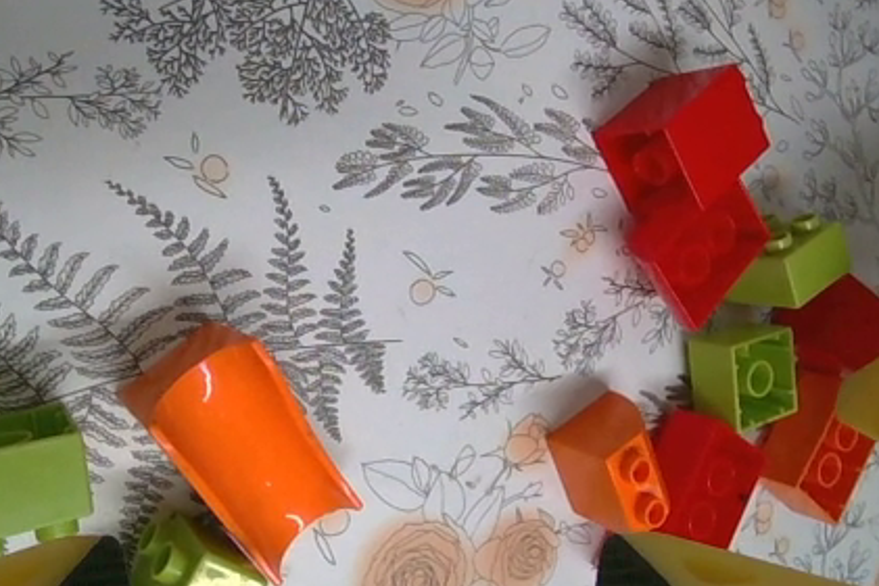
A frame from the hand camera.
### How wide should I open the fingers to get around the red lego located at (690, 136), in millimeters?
roughly 48mm

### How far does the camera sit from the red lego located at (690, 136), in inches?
9.8in, roughly.

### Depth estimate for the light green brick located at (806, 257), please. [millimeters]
I'd say 276mm.

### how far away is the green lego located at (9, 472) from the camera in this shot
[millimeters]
It's 170mm away.

